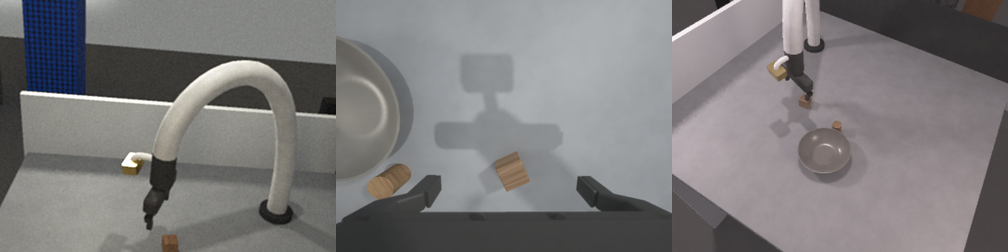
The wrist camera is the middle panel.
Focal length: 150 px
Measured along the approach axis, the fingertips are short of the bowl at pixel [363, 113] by 10.4 centimeters.
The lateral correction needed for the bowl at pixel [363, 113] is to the left.
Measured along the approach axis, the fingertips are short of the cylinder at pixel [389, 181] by 6.9 centimeters.
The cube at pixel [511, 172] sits 8.0 centimeters from the gripper's fingertips.
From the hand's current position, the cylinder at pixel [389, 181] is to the left.
